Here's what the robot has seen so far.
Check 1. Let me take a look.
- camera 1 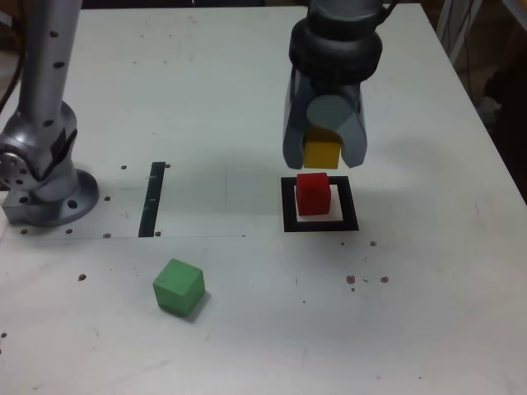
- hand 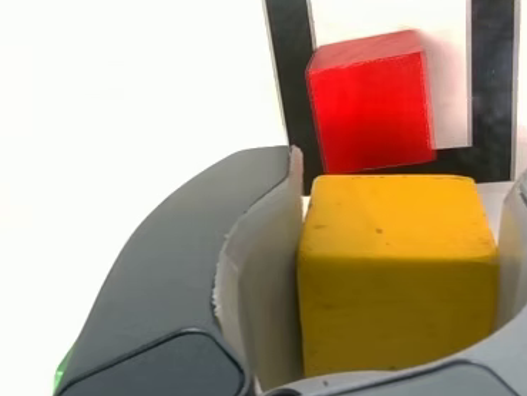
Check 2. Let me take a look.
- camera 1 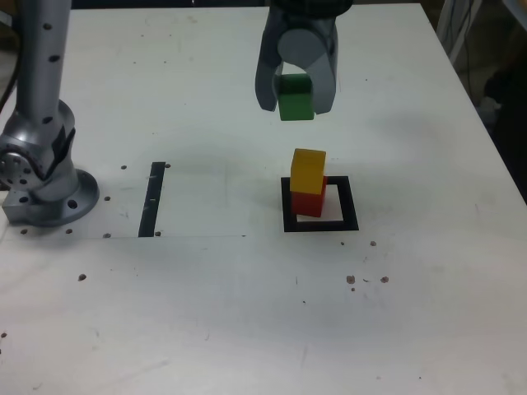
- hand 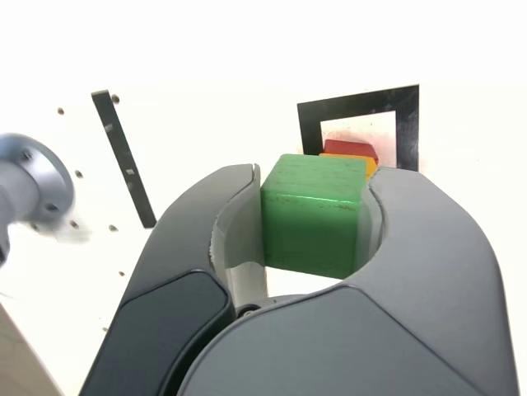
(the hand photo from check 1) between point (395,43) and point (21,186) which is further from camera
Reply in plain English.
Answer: I think point (21,186).
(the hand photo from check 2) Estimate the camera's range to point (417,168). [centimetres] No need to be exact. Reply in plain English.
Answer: Estimated at 28 centimeters.
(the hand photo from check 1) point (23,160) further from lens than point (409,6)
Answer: Yes
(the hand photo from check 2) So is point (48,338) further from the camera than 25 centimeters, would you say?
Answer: Yes
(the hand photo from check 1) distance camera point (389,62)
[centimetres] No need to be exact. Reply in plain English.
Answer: Close to 19 centimeters.
